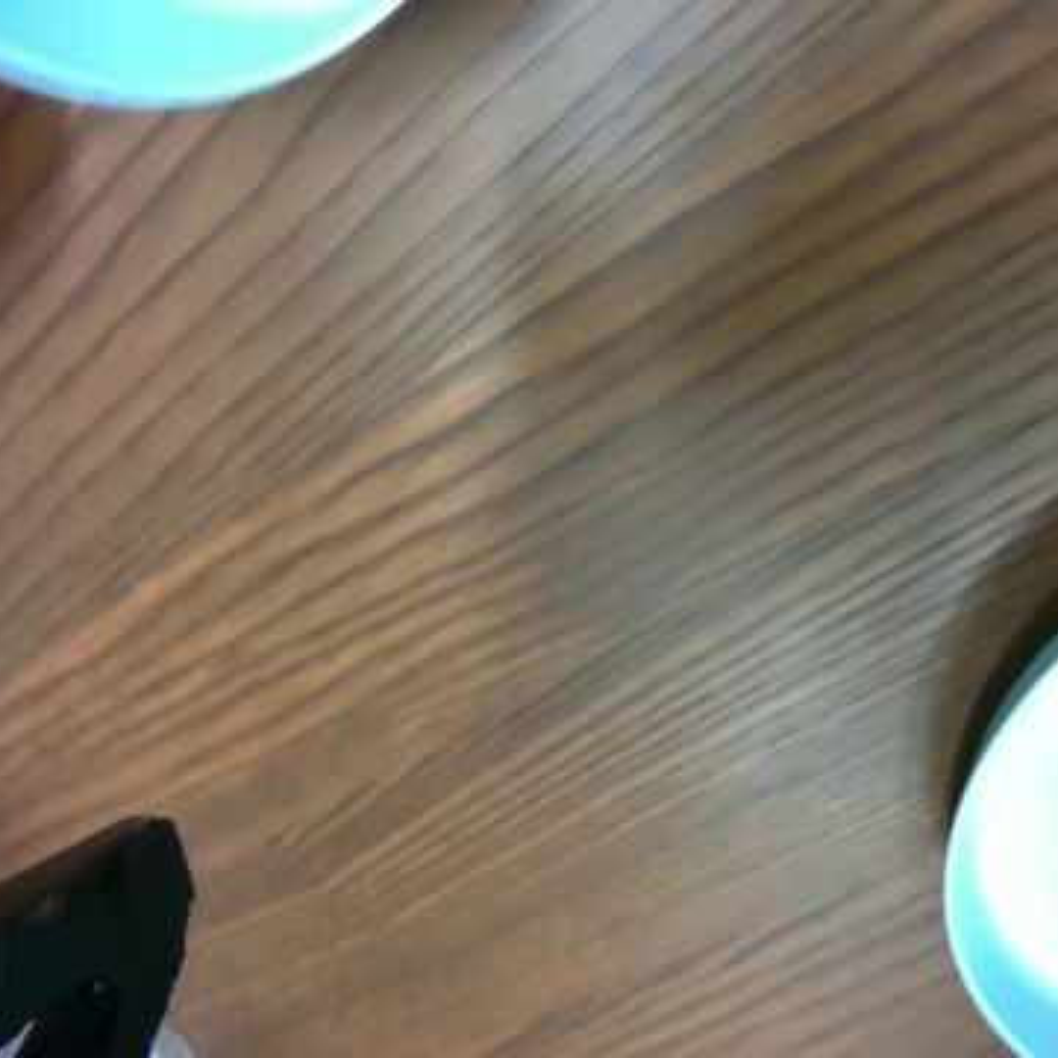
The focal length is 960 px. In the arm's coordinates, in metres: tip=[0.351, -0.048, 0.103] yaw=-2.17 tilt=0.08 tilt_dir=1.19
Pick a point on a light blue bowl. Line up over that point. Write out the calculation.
Light blue bowl: pixel (127, 45)
Spot straight below the gripper: (672, 463)
Offset right in the image ≈ -0.076 m
Offset up in the image ≈ 0.075 m
Image right, in the arm's axes = (cos(yaw), sin(yaw)) = (cos(-2.17), sin(-2.17)) = (-0.564, -0.826)
Image up, in the arm's axes = (-sin(yaw), cos(yaw)) = (0.826, -0.564)
Move = offset right · image right + offset up · image up = -0.076 · (-0.564, -0.826) + 0.075 · (0.826, -0.564) = (0.105, 0.020) m
Target = tip + move = (0.351, -0.048) + (0.105, 0.020) = (0.456, -0.028) m
Distance to move = √(0.105² + 0.020²) = 0.107 m
Lined up before the move (within 0.02 m)? 0.107 ≥ 0.02, so no
